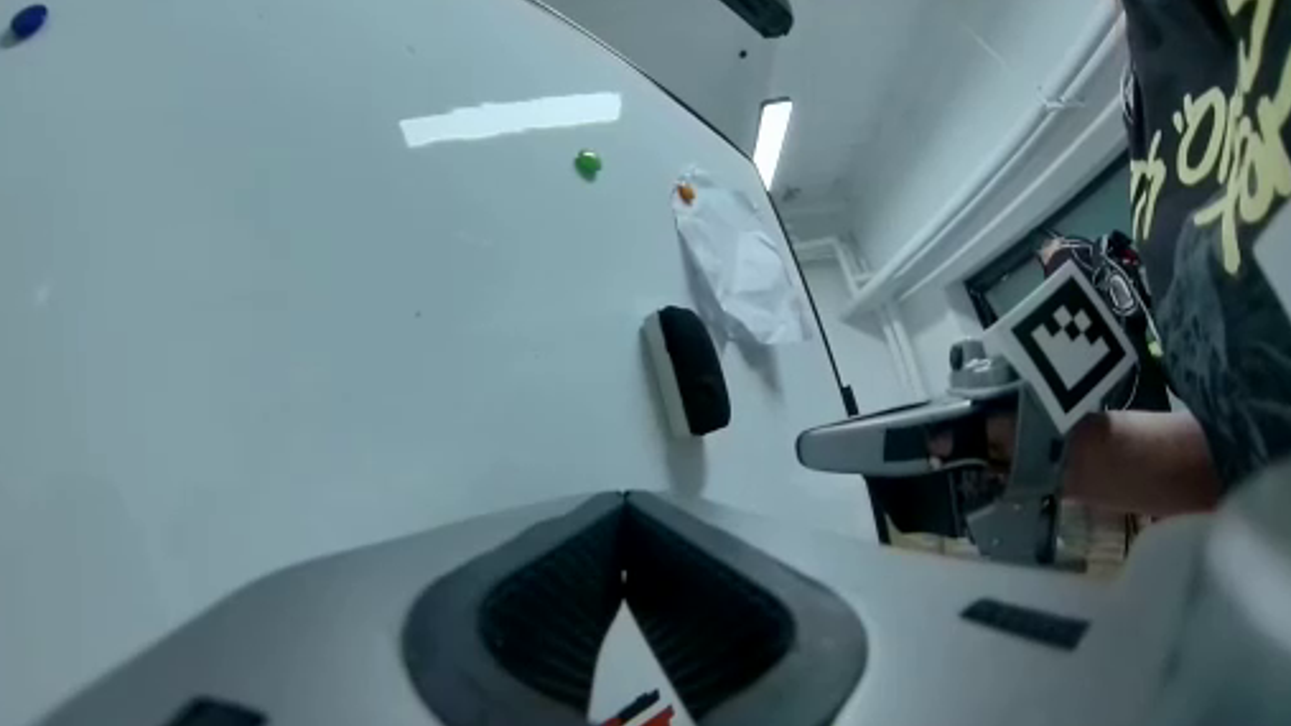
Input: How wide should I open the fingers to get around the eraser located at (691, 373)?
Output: 5.8 cm
